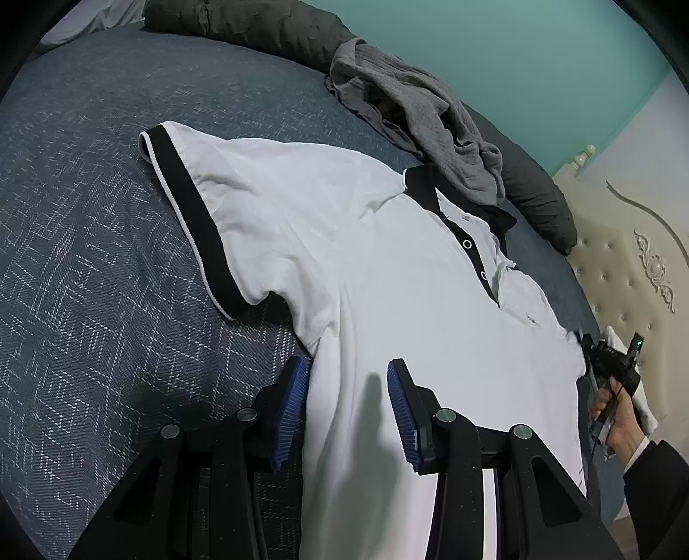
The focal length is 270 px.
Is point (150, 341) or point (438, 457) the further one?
point (150, 341)

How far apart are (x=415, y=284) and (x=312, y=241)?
89mm

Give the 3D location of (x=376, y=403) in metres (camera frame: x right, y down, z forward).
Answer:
(0.017, 0.058, 0.131)

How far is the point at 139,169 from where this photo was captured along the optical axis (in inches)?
4.78

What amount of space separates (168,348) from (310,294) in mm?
71

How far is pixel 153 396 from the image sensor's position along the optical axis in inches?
3.25

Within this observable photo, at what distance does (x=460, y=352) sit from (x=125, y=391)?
8.38 inches

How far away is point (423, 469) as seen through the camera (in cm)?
6.4

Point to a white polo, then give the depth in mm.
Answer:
(388, 267), 193 mm

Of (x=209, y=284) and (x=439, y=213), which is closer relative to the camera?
(x=209, y=284)

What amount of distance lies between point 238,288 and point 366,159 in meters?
0.219

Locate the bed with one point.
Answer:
[86, 216]

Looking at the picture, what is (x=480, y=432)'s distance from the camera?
0.234 feet

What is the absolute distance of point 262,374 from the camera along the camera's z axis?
0.117 meters

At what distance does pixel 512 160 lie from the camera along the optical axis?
68.1cm

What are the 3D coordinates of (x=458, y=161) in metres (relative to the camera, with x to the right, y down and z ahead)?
(0.239, -0.275, 0.470)

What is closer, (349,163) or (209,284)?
(209,284)

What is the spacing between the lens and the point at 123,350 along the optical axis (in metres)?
0.082

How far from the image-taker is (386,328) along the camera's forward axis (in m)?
0.161
